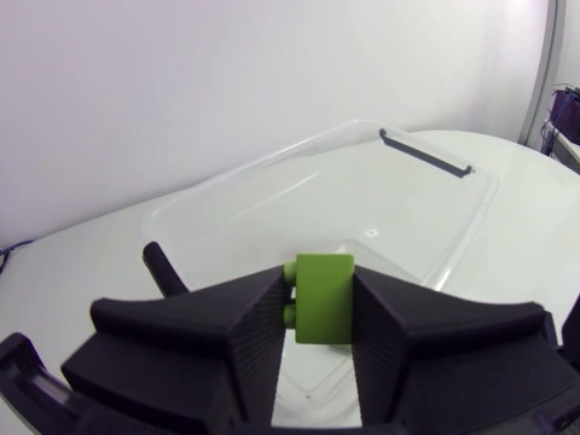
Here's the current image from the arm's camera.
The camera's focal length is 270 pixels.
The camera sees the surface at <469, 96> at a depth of 72 centimetres.
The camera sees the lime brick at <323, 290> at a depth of 9 centimetres.
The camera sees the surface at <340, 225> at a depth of 42 centimetres.
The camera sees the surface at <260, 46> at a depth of 43 centimetres.
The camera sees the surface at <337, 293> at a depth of 9 centimetres.
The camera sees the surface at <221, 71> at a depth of 43 centimetres.
